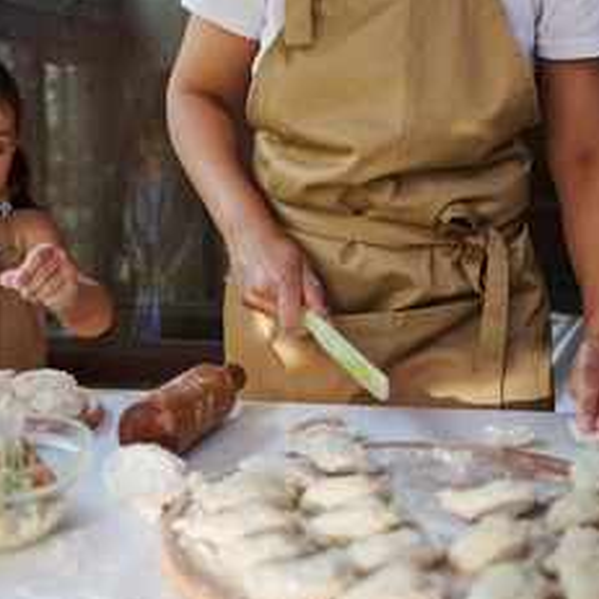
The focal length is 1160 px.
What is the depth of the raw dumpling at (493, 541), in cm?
86.3
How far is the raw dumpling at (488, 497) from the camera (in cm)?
95.9
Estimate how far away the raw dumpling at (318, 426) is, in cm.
124.7
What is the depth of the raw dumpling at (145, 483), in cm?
103.0
